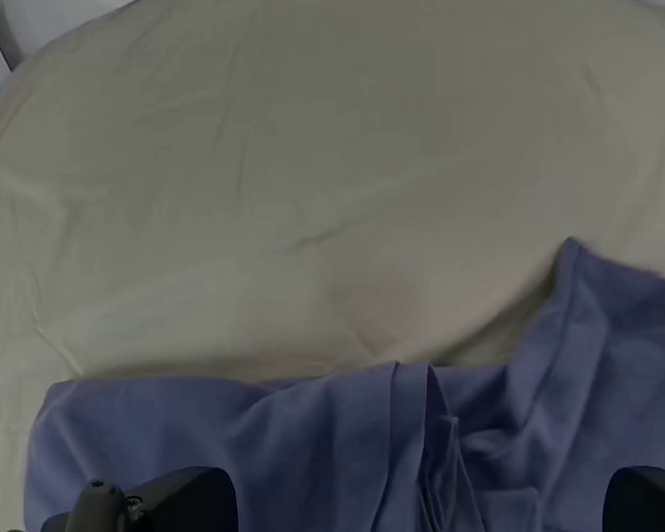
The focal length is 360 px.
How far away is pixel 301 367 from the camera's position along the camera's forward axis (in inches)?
6.88

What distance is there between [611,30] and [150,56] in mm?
706

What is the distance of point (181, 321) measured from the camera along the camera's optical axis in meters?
0.194

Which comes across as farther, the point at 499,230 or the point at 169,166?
the point at 169,166

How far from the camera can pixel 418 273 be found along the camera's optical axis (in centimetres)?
19.4

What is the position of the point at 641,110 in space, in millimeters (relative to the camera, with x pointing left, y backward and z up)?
(-329, -278, 190)

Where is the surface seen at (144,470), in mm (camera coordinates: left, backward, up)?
(101, -152, -97)

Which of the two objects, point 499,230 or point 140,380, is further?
point 499,230

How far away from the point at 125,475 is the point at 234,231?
0.151m

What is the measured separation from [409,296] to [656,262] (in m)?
0.185

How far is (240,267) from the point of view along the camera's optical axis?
0.208 meters

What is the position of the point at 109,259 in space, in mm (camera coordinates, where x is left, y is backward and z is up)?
(153, -222, 7)

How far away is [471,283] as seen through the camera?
18.9 cm

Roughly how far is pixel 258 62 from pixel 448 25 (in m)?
0.229

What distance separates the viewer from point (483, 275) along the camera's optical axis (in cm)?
19.0

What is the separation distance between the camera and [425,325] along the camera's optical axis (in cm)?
17.9

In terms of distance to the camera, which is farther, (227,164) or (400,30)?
(400,30)

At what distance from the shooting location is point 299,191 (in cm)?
23.2

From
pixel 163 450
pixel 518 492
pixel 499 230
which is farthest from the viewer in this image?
pixel 499 230

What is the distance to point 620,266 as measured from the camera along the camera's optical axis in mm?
172

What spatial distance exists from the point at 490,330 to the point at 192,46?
452 mm

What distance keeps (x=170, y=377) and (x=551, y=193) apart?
0.264 metres

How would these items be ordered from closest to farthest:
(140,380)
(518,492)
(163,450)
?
(518,492), (163,450), (140,380)
